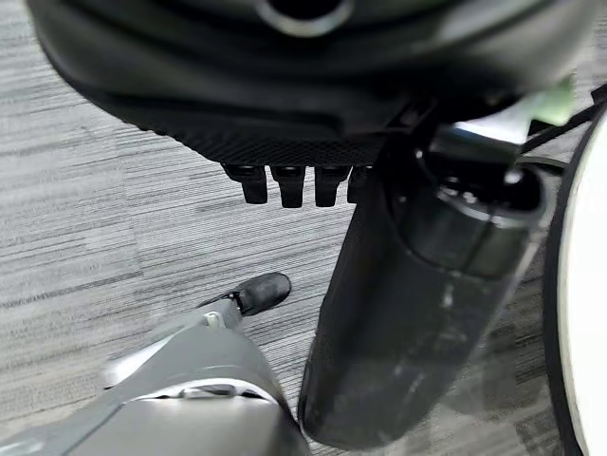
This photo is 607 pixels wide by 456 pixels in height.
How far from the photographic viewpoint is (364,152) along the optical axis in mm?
74

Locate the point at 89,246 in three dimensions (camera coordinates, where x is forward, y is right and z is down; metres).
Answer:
(0.569, -0.455, 0.011)

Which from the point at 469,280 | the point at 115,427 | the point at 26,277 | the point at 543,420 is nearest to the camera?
the point at 469,280

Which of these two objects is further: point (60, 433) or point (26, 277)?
point (26, 277)

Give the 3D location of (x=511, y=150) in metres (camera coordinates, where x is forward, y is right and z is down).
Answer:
(0.051, 0.034, -0.016)

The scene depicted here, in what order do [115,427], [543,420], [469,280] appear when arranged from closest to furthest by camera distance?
[469,280] < [115,427] < [543,420]

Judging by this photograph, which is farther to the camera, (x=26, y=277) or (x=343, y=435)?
(x=26, y=277)

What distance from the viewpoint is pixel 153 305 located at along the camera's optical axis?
0.57 m

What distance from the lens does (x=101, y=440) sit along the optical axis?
0.07 meters

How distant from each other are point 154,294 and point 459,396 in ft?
2.30

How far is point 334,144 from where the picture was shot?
68 mm

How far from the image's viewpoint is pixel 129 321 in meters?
0.56

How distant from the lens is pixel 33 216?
0.56 meters

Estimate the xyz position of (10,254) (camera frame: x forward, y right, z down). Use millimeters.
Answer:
(545, -594, 25)

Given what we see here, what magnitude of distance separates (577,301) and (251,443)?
0.34 meters

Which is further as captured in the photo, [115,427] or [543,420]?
[543,420]

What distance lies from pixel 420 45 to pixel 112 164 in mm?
720

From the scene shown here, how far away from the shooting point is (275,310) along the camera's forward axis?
1.978 ft

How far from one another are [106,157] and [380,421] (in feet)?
2.39

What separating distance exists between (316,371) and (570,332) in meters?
0.32

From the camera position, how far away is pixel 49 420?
52.3 centimetres

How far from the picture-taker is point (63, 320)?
54.7 centimetres

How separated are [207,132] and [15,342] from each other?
748 millimetres
